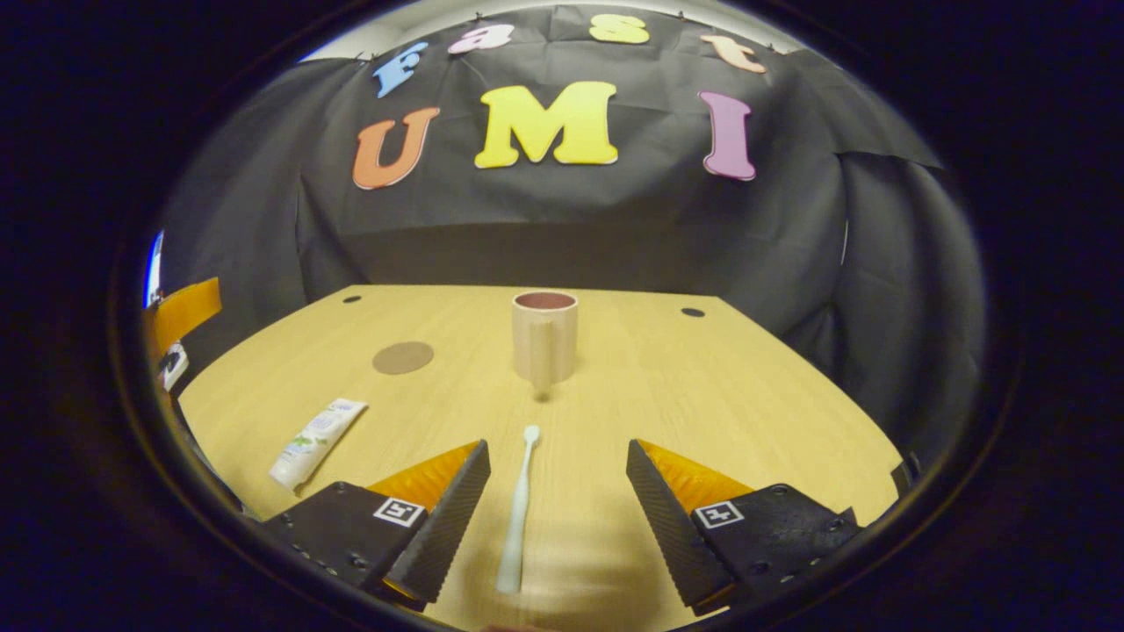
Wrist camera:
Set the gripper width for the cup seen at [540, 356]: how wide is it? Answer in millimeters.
approximately 70 mm
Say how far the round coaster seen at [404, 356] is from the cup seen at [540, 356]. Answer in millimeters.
approximately 231 mm
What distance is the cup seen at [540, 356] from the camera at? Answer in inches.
approximately 11.0 in
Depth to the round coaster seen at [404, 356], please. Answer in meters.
approximately 0.366 m
